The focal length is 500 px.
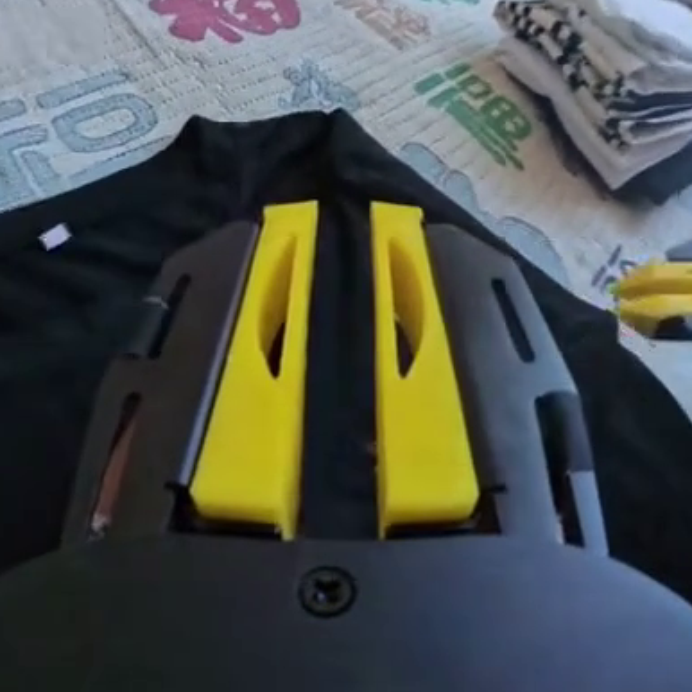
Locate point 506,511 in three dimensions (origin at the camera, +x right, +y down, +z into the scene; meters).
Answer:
(0.021, 0.023, 0.067)

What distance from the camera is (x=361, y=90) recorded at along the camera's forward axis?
13.26 inches

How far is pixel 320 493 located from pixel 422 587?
178mm

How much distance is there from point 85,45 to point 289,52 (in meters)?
0.153

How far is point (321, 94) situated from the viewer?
12.73 inches

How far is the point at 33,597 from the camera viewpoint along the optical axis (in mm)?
53

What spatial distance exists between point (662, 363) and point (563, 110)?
226 mm

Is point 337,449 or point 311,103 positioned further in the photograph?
point 311,103

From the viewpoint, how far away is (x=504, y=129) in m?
0.372

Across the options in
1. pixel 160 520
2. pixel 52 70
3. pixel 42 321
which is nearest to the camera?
pixel 160 520

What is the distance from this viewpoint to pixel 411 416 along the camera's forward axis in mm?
78

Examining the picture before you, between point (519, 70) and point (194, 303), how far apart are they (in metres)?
0.437

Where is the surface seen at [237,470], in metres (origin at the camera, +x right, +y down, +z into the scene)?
(-0.015, 0.018, 0.072)

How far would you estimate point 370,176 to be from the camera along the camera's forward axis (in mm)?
291

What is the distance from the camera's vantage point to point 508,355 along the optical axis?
0.085 metres

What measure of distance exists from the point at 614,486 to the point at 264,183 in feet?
0.903

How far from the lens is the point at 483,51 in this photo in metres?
0.409

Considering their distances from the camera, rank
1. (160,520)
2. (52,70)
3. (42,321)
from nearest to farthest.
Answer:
(160,520) → (42,321) → (52,70)

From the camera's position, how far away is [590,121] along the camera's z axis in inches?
14.08

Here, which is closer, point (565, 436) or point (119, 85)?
point (565, 436)

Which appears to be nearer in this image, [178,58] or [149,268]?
[149,268]

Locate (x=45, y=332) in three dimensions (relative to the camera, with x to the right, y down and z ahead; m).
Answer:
(-0.135, 0.001, 0.207)

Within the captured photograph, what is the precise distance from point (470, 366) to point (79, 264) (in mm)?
208
